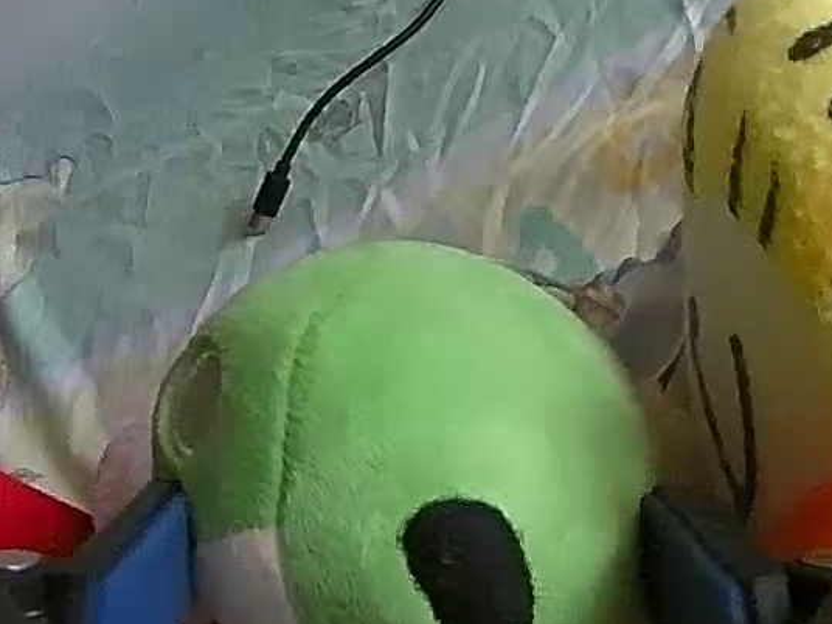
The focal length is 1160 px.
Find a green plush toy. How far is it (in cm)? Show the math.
Position in the image: (399, 446)
Edges: (203, 604), (635, 517)
Span in pixels = √((635 − 203)² + (604 − 517)²) = 441 px
Physical span ≈ 5.1 cm
Depth = focal length × physical span / span in pixels = 1160 × 5.1 / 441 = 13.4 cm
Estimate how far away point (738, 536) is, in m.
0.115
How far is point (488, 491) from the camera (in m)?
0.125
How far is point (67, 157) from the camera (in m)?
0.645
